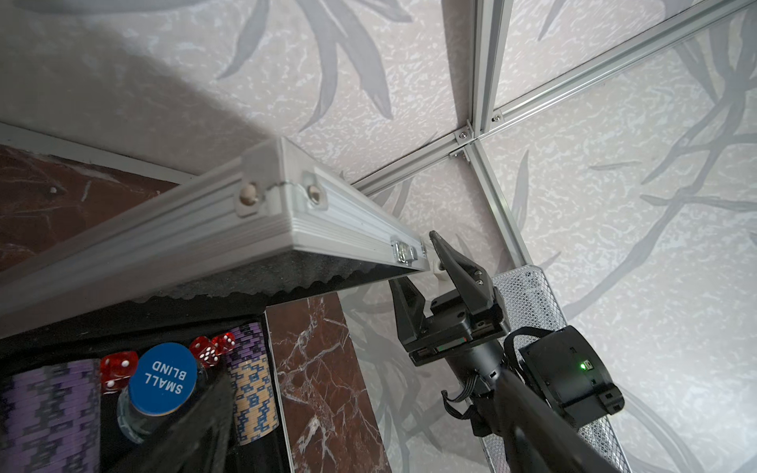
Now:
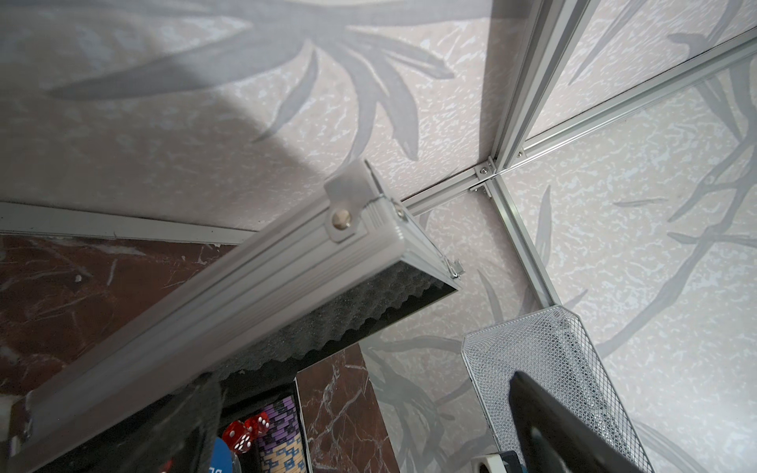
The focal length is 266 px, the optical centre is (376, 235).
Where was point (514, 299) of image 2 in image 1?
[490, 262]
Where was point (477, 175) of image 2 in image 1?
[456, 140]
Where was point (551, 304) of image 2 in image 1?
[524, 264]
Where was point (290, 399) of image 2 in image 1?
[256, 325]
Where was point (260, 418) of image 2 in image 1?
[226, 336]
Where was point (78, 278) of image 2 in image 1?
[53, 190]
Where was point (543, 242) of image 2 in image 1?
[520, 207]
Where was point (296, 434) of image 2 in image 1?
[261, 354]
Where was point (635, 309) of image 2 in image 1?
[606, 270]
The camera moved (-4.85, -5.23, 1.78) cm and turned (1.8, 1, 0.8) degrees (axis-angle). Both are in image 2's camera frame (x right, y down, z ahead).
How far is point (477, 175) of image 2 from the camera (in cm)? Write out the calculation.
Match in image 1: (456, 140)
Lens distortion: small
Corrected for the turn = (456, 140) rotated by (-1.8, -1, -0.8) degrees = (449, 149)
Disparity in x = 449 − 477 = -28 px
Pixels from centre = 449 − 376 = 73 px
Depth = (focal length × move right − pixels from centre × move ahead) ÷ disparity = (266 × (-4.85) − 73 × 1.78) ÷ (-28) = (-1290.1 − 129.94) ÷ (-28) = -1420.04 ÷ (-28) = 50.7 cm
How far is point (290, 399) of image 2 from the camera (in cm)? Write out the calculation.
Match in image 1: (256, 325)
Lens distortion: small, but non-square pixels can throw off triangulation
Estimated depth ≈ 26.9 cm
